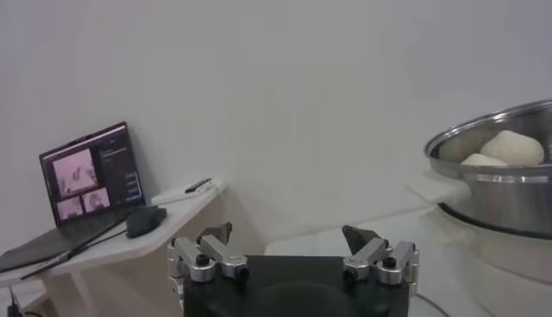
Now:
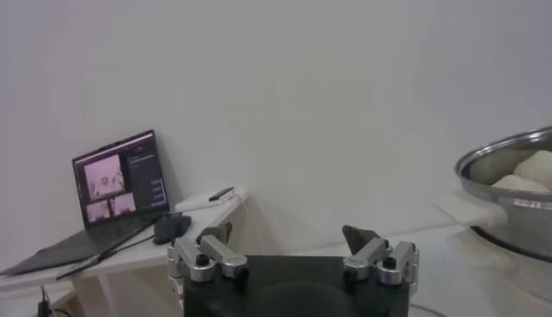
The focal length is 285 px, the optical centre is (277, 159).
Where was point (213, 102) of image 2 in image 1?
[187, 91]
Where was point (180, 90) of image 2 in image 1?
[152, 79]
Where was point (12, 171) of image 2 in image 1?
out of view
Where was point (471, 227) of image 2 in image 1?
[438, 205]
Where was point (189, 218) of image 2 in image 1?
[164, 210]
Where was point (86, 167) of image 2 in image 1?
[55, 163]
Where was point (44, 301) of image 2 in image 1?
[14, 304]
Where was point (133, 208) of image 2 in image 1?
[107, 204]
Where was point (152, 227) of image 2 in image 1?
[125, 221]
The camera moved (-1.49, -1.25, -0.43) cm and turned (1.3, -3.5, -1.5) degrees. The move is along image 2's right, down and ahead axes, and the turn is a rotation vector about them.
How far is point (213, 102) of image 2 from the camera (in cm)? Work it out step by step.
Same point in image 1: (187, 91)
Lens distortion: small
With the camera's turn undone = (187, 91) rotated by (-1.3, 3.5, 1.5) degrees = (208, 97)
Shift in x = 208 - 213 = -5 px, too small to triangulate
Depth by eye ≈ 80.5 cm
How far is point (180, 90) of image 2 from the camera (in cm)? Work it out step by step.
Same point in image 1: (152, 79)
Lens distortion: small
With the camera's turn undone = (152, 79) rotated by (-1.3, 3.5, 1.5) degrees = (175, 85)
Shift in x = 175 - 180 = -5 px, too small to triangulate
Depth by eye ≈ 82.8 cm
